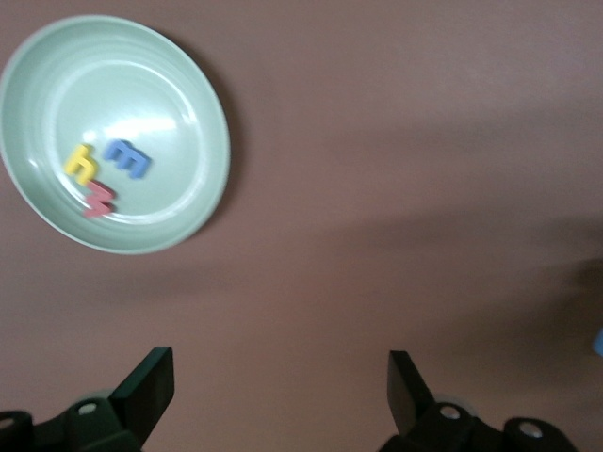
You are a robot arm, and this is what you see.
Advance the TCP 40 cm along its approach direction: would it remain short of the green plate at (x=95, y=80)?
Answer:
No
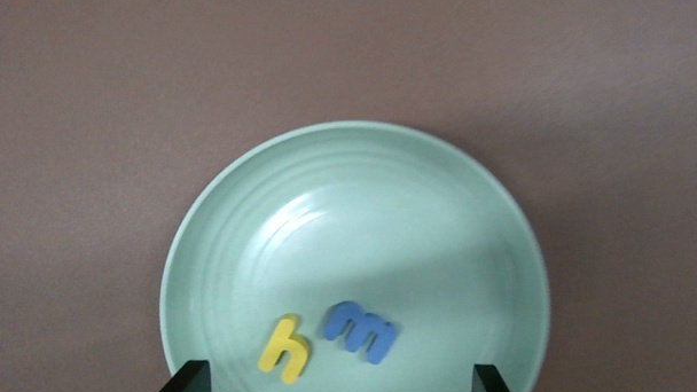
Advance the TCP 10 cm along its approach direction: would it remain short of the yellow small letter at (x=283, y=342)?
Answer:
No
